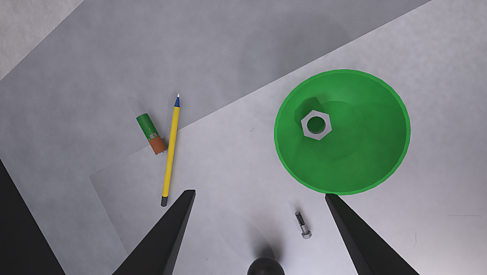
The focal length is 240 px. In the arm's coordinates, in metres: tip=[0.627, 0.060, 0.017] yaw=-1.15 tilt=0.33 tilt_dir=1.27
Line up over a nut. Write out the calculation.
Nut: at (317, 134)
Spot straight below the gripper: (279, 155)
Offset right in the picture ≈ 0.033 m
Offset up in the picture ≈ 0.020 m
Picture right, in the arm's axes = (cos(yaw), sin(yaw)) = (cos(-1.15), sin(-1.15)) = (0.408, -0.913)
Picture up, in the arm's axes = (-sin(yaw), cos(yaw)) = (0.913, 0.408)
Move = offset right × picture right + offset up × picture up = 0.033 × (0.408, -0.913) + 0.020 × (0.913, 0.408) = (0.032, -0.022) m
Target = tip + move = (0.627, 0.060) + (0.032, -0.022) = (0.659, 0.038) m
Length of the move = √(0.032² + (-0.022)²) = 0.039 m
Lined up to begin with (within 0.02 m)? 0.039 ≥ 0.02, so no
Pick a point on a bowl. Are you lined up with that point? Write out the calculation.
Bowl: at (354, 136)
Spot straight below the gripper: (279, 155)
Offset right in the picture ≈ 0.069 m
Offset up in the picture ≈ 0.018 m
Picture right, in the arm's axes = (cos(yaw), sin(yaw)) = (cos(-1.15), sin(-1.15)) = (0.408, -0.913)
Picture up, in the arm's axes = (-sin(yaw), cos(yaw)) = (0.913, 0.408)
Move = offset right × picture right + offset up × picture up = 0.069 × (0.408, -0.913) + 0.018 × (0.913, 0.408) = (0.045, -0.056) m
Target = tip + move = (0.627, 0.060) + (0.045, -0.056) = (0.672, 0.004) m
Length of the move = √(0.045² + (-0.056)²) = 0.072 m
Lined up (within 0.02 m)? 0.072 ≥ 0.02, so no
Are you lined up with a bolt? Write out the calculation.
Bolt: at (302, 226)
Spot straight below the gripper: (279, 155)
Offset right in the picture ≈ 0.027 m
Offset up in the picture ≈ -0.083 m
Picture right, in the arm's axes = (cos(yaw), sin(yaw)) = (cos(-1.15), sin(-1.15)) = (0.408, -0.913)
Picture up, in the arm's axes = (-sin(yaw), cos(yaw)) = (0.913, 0.408)
Move = offset right × picture right + offset up × picture up = 0.027 × (0.408, -0.913) + (-0.083) × (0.913, 0.408) = (-0.065, -0.059) m
Target = tip + move = (0.627, 0.060) + (-0.065, -0.059) = (0.562, 0.001) m
Length of the move = √((-0.065)² + (-0.059)²) = 0.088 m
Lined up (within 0.02 m)? 0.088 ≥ 0.02, so no
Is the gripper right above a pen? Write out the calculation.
Pen: at (170, 152)
Spot straight below the gripper: (279, 155)
Offset right in the picture ≈ -0.132 m
Offset up in the picture ≈ -0.016 m
Picture right, in the arm's axes = (cos(yaw), sin(yaw)) = (cos(-1.15), sin(-1.15)) = (0.408, -0.913)
Picture up, in the arm's axes = (-sin(yaw), cos(yaw)) = (0.913, 0.408)
Move = offset right × picture right + offset up × picture up = -0.132 × (0.408, -0.913) + (-0.016) × (0.913, 0.408) = (-0.068, 0.114) m
Target = tip + move = (0.627, 0.060) + (-0.068, 0.114) = (0.559, 0.174) m
Length of the move = √((-0.068)² + 0.114²) = 0.133 m
Lined up (within 0.02 m)? 0.133 ≥ 0.02, so no
